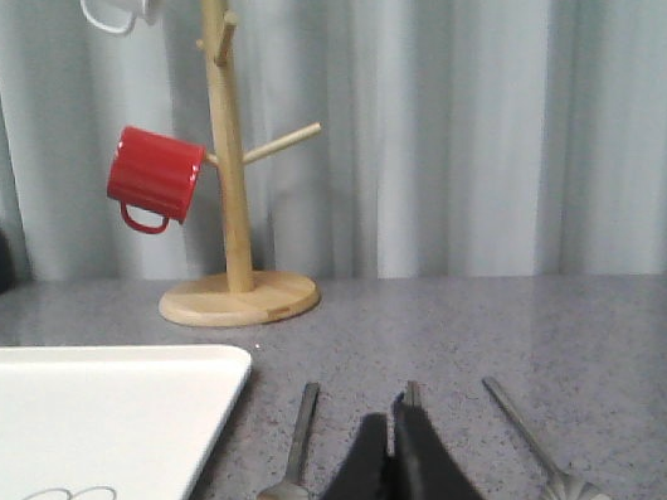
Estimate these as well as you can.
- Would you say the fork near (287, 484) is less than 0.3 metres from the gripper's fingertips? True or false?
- True
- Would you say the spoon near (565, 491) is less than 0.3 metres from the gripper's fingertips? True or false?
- True
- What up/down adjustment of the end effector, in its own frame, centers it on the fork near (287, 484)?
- 0.118 metres down
